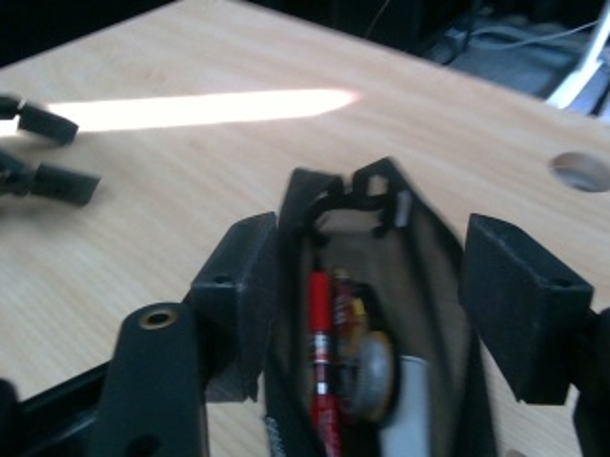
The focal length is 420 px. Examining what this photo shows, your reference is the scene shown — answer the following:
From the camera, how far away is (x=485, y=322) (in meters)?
0.09

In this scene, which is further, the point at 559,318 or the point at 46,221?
the point at 46,221

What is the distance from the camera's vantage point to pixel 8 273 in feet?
0.91

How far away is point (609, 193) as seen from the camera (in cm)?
29.9

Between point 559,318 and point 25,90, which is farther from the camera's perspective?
point 25,90

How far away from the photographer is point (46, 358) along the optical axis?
0.24 meters

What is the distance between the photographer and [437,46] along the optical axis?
1.74 metres

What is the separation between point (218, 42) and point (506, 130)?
1.119 ft

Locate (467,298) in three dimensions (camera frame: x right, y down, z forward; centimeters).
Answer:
(3.9, 1.7, 9.7)

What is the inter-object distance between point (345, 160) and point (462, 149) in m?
0.10

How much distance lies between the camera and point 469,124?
1.200 ft

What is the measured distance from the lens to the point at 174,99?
413 mm

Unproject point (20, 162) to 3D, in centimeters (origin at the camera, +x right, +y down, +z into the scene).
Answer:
(-18.2, -4.2, 27.4)

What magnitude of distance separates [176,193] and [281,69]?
0.20 meters

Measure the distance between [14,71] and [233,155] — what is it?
0.30 meters

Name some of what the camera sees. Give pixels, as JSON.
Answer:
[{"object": "red pen", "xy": [323, 351]}]

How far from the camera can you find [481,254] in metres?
0.09

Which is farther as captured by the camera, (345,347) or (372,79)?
(372,79)
